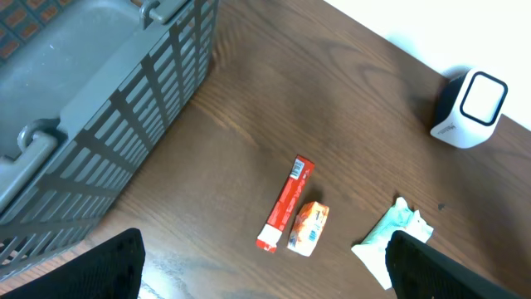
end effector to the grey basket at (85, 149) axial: 12 centimetres
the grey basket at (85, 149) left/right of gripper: left
